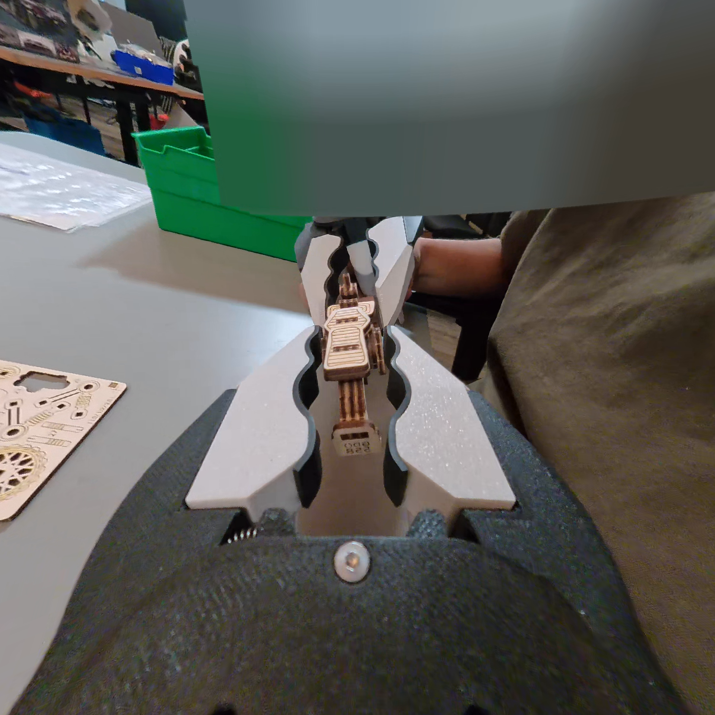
Check whether the small blue box at 143,69 lies at a greater depth than the olive-brown shirt at 599,387. -> Yes.
In terms of depth, which comes first from the camera: the green bin at 182,193 or the spot at 17,466? -> The spot at 17,466.
Give me the depth of the spot at 74,349. -> 218 mm.
How far is the grey table at 154,309 from where the picture was taken? -> 276 mm.
camera to the spot at 96,336 distance pls -> 233 mm.
Which is closer to the camera if you compare the spot at 124,244 and the spot at 536,415? -> The spot at 536,415.
If I drew a straight line from the grey table at 154,309 to the olive-brown shirt at 599,387, how long would it be? -> 337 mm.
